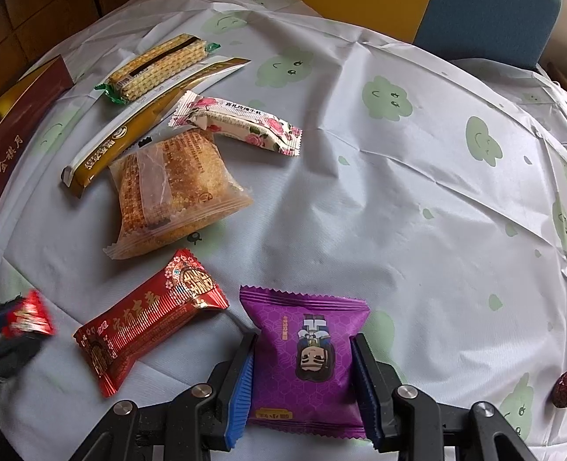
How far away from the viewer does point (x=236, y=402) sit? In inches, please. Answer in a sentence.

Point (x=236, y=402) has a depth from the camera of 2.8 inches.

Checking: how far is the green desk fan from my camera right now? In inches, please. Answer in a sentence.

I can't see the green desk fan here.

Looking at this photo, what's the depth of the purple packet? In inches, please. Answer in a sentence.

Measured from the camera, the purple packet is 3.5 inches away.

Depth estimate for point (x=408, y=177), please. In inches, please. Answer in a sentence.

The estimated depth of point (x=408, y=177) from the camera is 6.3 inches.

